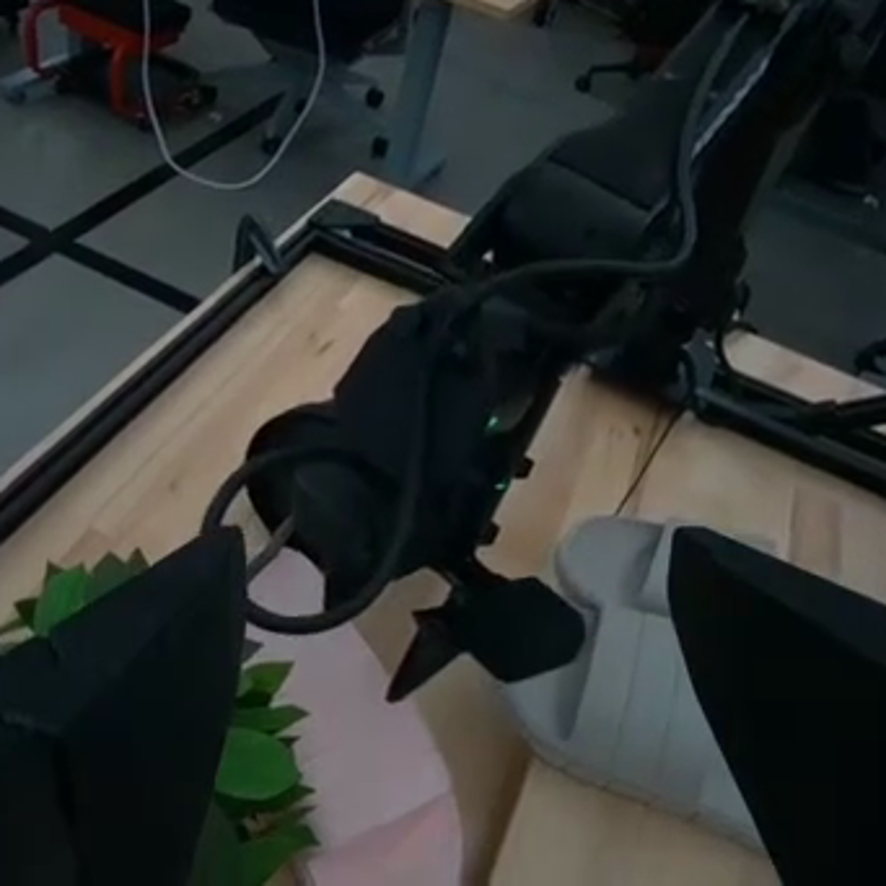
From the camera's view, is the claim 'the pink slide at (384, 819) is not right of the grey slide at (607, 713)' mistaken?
No.

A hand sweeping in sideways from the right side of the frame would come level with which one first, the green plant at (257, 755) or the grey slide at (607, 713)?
The grey slide.

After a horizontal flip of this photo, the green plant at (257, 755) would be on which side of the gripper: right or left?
Right.

